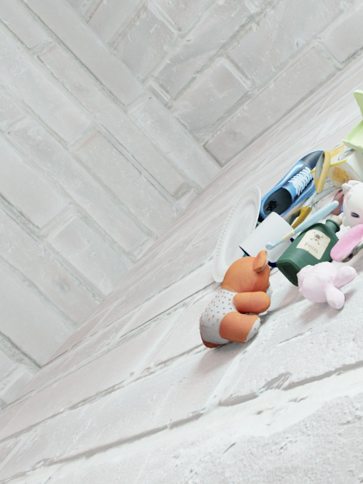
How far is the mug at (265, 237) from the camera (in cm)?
122.1
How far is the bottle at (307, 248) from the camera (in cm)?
101.3
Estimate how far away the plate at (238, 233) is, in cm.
143.5
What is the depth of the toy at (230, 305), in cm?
106.2
